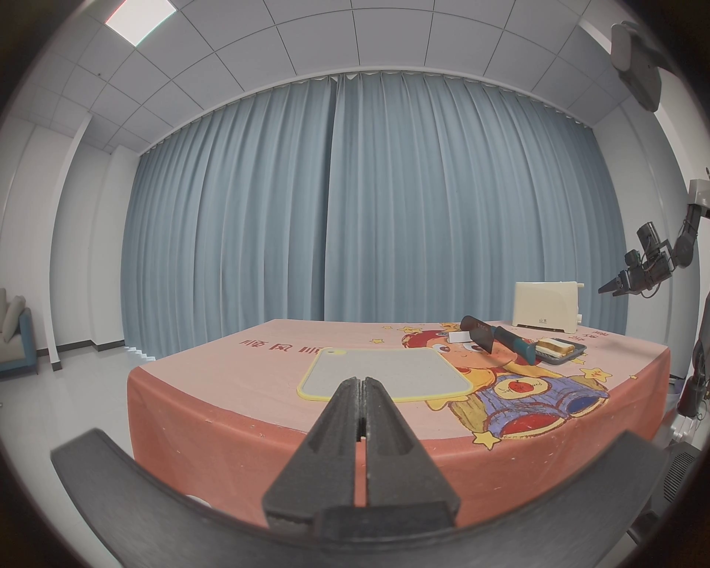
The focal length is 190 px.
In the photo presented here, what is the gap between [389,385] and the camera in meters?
0.264

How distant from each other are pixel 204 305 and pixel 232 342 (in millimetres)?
1291

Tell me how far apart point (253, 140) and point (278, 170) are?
0.479 meters

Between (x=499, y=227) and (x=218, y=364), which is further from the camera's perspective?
(x=499, y=227)

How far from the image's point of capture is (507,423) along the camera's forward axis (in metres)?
0.149

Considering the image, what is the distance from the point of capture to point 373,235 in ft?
4.091

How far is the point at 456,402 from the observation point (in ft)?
0.687

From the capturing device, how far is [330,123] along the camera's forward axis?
4.167 feet

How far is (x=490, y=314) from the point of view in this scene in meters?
1.177

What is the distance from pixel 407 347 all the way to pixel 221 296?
1.453m

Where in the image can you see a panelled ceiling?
(355, 36)

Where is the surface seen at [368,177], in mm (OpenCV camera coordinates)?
(97, -722, 1232)

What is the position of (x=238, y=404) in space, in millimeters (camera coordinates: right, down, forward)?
(-147, 154, 197)

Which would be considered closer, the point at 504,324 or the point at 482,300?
the point at 504,324

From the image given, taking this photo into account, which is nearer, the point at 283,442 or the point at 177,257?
the point at 283,442

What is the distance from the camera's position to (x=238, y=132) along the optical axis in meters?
1.359

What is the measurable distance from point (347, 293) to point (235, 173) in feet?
4.483

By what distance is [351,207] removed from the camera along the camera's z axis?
1.250m
